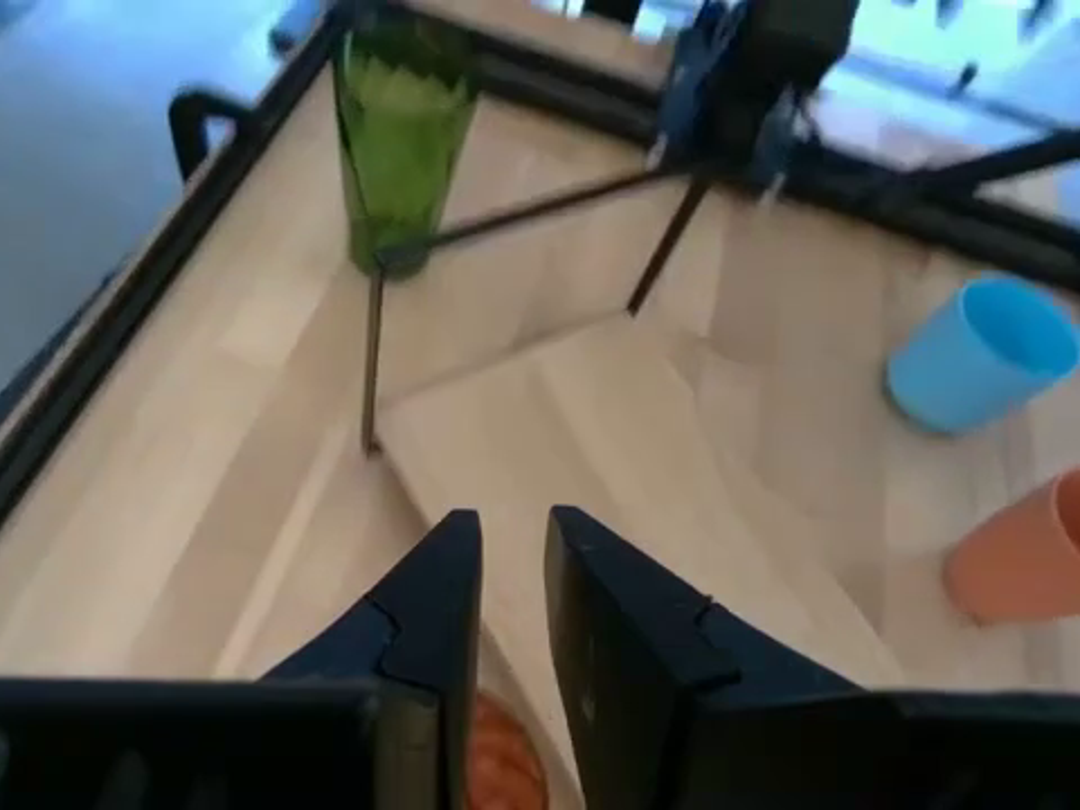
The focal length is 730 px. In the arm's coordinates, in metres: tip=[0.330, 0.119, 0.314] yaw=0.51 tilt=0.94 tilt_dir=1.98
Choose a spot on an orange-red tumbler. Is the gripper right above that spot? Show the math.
Orange-red tumbler: pixel (498, 754)
Where the gripper would land: (385, 791)
Gap right in the image ~ 0.039 m
Gap up in the image ~ 0.004 m
Image right, in the arm's axes = (cos(yaw), sin(yaw)) = (cos(0.51), sin(0.51)) = (0.873, 0.488)
Image up, in the arm's axes = (-sin(yaw), cos(yaw)) = (-0.488, 0.873)
Move = gap right * image right + gap up * image up = 0.039 * (0.873, 0.488) + 0.004 * (-0.488, 0.873) = (0.032, 0.023) m
New position = tip + move = (0.330, 0.119) + (0.032, 0.023) = (0.362, 0.142) m
Distance to move = sqrt(0.032**2 + 0.023**2) = 0.039 m
Lined up (within 0.02 m)? 0.039 >= 0.02, so no
